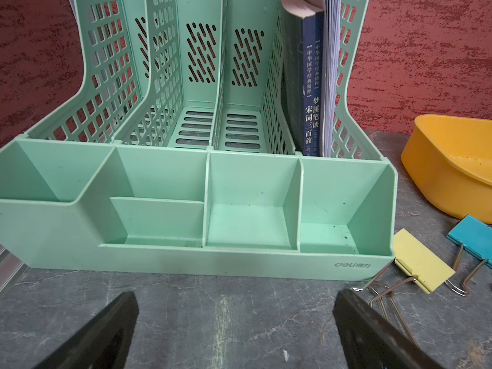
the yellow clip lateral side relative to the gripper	Right
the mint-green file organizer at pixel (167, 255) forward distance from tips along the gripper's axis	7cm
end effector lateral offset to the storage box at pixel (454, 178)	26cm right
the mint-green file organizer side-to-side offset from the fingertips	6cm left
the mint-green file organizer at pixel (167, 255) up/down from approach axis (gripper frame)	4cm down
